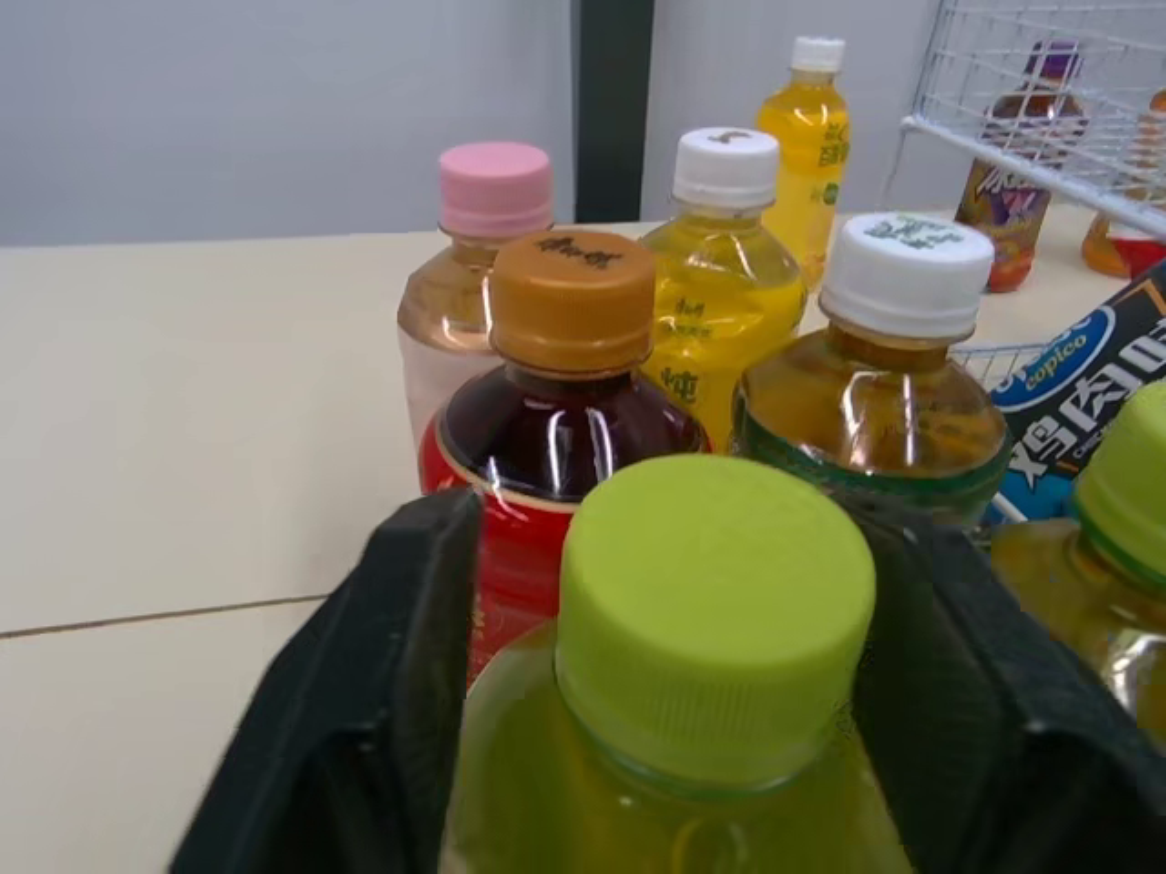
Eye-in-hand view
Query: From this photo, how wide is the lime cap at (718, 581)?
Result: 3.0 centimetres.
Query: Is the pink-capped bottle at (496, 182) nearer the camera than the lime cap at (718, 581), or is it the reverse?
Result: The lime cap.
